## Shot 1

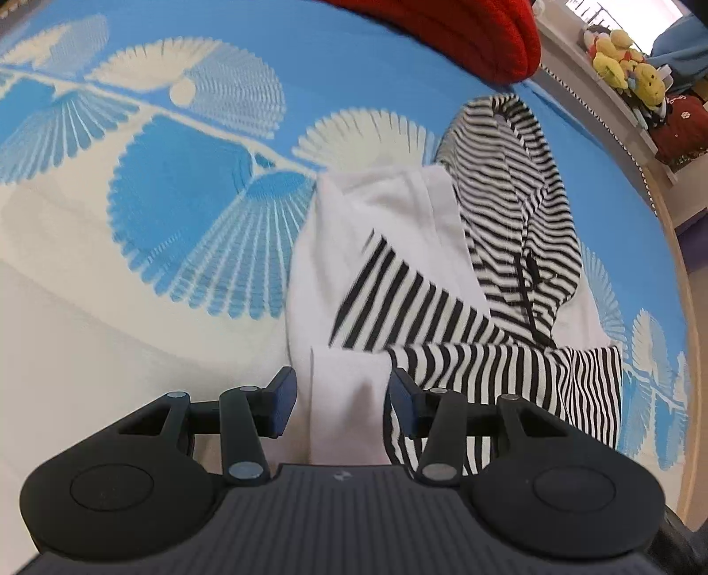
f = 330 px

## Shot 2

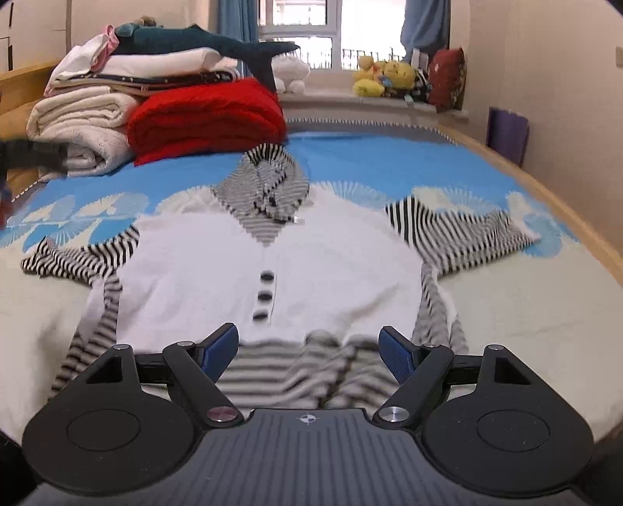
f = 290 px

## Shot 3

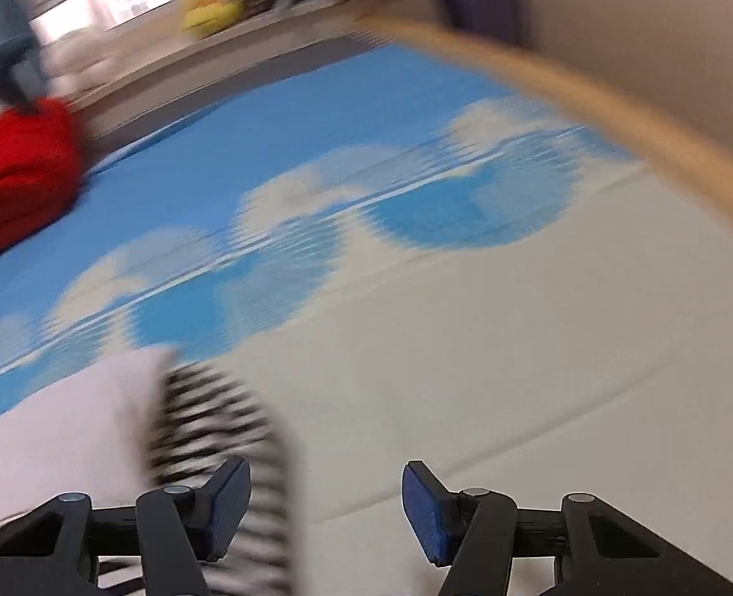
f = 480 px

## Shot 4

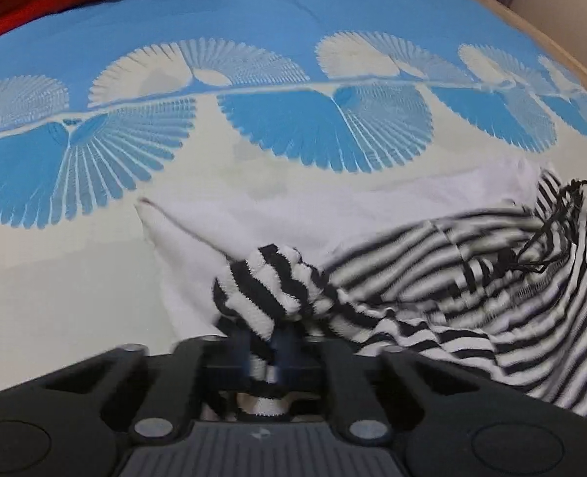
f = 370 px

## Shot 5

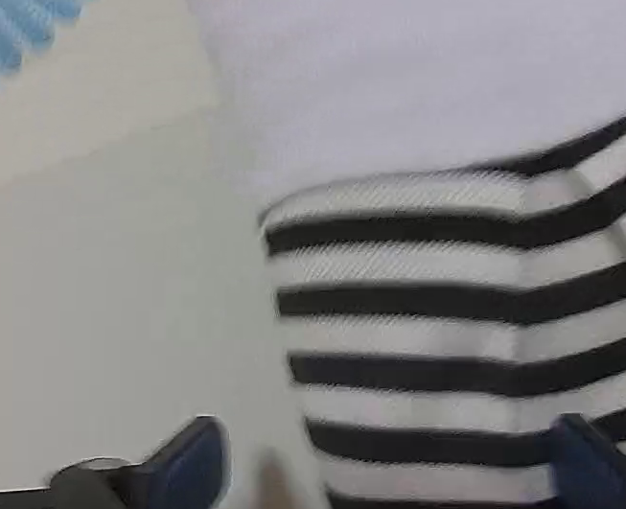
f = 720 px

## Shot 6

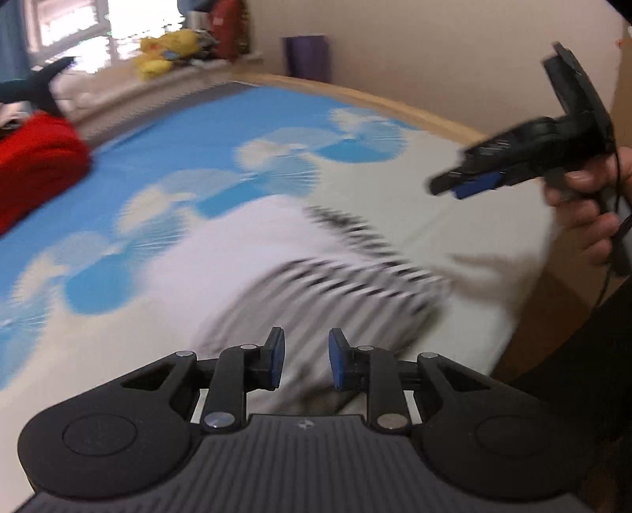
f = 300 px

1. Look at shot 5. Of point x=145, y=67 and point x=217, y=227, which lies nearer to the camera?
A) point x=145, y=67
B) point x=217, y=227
B)
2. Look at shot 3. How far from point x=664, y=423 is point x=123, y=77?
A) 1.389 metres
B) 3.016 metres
A)
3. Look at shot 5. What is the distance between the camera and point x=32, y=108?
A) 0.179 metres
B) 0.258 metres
B)
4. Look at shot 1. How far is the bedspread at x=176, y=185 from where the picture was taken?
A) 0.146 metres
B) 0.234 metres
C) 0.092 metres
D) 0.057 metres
B)
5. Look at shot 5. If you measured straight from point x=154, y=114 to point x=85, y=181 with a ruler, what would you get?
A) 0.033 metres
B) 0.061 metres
A)
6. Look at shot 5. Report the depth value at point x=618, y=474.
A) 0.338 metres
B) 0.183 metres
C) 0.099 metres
C)
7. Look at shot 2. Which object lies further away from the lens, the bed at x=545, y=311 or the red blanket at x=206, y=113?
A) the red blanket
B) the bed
A)
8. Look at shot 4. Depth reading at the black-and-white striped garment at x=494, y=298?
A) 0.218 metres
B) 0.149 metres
A)
